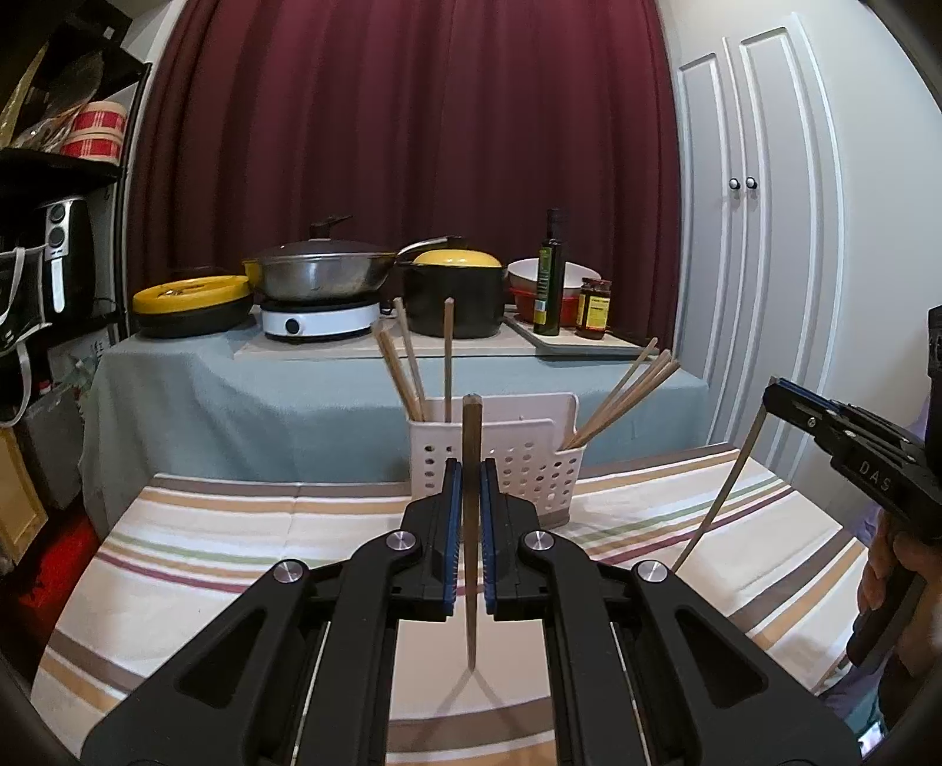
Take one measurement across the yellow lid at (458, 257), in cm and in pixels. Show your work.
Real size: about 16.1 cm
Edges: (417, 256), (496, 259)
Size in the image = sqrt((496 - 417)^2 + (259 - 256)^2) = 79 px
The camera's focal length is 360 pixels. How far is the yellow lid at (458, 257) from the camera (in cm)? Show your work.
Depth = focal length * real size / size in the image = 360 * 16.1 / 79 = 73.4 cm
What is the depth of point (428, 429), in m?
0.319
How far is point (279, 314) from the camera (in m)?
0.586
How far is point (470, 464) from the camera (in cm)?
11.6
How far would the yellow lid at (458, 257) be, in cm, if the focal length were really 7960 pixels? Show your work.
Depth = focal length * real size / size in the image = 7960 * 16.1 / 79 = 1622.2 cm
